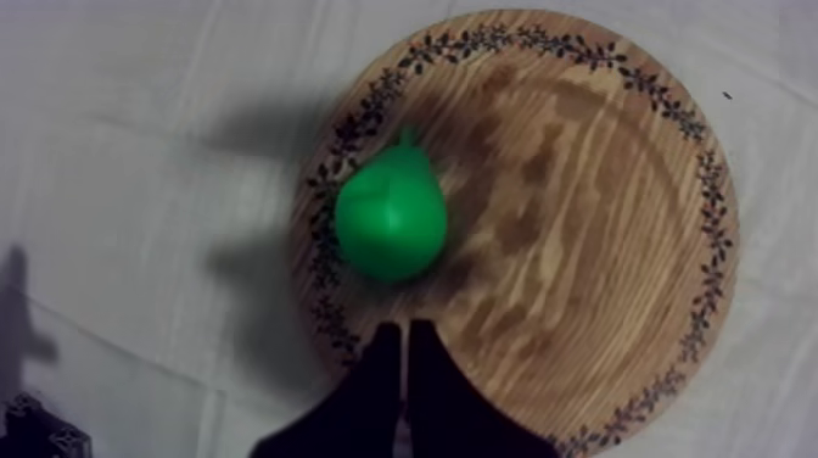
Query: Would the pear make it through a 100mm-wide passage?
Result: Yes
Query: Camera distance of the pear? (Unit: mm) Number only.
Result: 242
